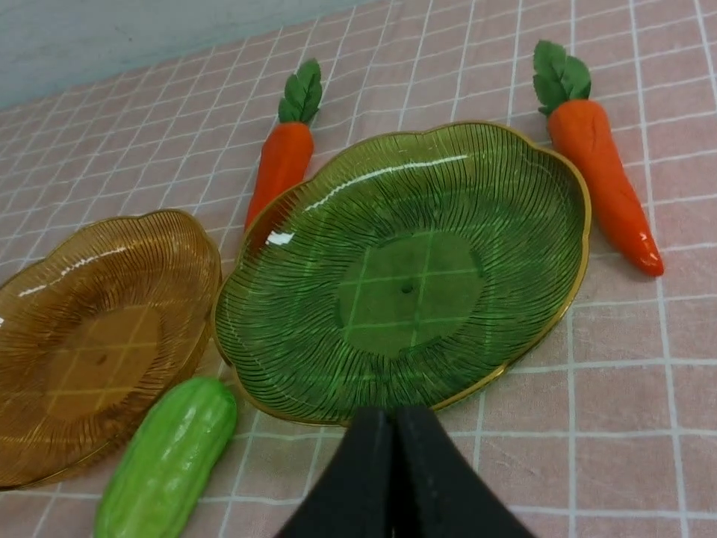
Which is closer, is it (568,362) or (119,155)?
(568,362)

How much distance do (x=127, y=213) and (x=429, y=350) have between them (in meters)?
0.38

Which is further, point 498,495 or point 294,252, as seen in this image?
point 294,252

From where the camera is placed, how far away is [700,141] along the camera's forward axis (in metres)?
0.44

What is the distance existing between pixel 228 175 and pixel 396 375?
1.022 ft

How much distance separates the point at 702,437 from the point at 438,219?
0.23 m

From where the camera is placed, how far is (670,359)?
13.61 inches

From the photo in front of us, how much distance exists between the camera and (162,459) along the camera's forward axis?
1.261 feet

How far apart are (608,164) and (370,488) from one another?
371 mm

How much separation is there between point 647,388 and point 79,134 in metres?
0.73

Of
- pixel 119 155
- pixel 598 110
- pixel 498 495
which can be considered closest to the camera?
pixel 498 495

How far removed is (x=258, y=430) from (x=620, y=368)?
0.729ft

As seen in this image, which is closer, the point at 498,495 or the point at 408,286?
the point at 498,495

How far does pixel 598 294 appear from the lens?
388 millimetres

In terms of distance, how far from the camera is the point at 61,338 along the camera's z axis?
55.7cm

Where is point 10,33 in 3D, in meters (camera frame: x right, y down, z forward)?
(-0.449, -0.304, 0.891)

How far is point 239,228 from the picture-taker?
1.878 ft

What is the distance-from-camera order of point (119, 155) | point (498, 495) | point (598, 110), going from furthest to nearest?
1. point (119, 155)
2. point (598, 110)
3. point (498, 495)

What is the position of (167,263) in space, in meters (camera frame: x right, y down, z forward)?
(-0.157, -0.005, 0.563)

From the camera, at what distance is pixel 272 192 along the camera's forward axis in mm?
534

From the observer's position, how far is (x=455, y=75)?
1.960 ft

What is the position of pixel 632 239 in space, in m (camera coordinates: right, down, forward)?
(0.156, -0.017, 0.386)

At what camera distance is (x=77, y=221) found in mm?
690
